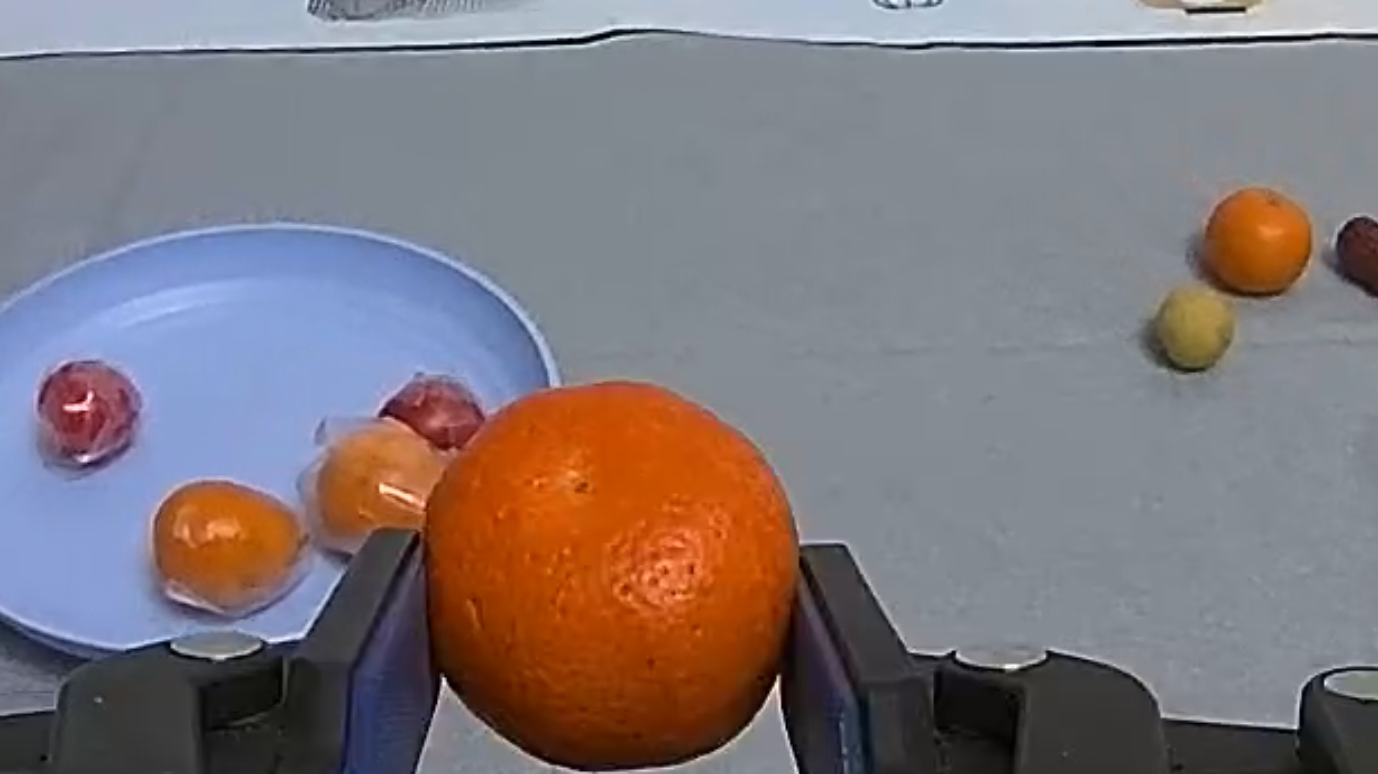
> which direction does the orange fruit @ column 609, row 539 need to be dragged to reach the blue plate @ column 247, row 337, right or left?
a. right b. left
b
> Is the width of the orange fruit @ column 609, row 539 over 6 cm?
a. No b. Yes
a
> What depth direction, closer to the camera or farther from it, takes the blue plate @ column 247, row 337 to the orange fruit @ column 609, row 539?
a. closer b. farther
a
